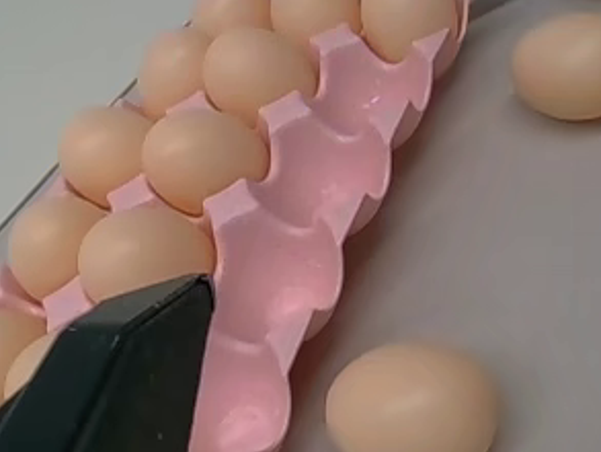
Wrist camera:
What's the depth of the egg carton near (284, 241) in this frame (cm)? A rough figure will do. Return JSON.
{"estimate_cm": 28}

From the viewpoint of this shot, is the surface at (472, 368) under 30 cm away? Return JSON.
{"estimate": true}

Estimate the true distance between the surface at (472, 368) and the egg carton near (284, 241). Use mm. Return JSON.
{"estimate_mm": 89}

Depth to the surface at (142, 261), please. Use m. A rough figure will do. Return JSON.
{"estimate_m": 0.27}

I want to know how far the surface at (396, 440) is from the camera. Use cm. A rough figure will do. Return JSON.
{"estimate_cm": 21}

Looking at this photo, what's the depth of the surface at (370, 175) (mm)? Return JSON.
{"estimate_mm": 284}

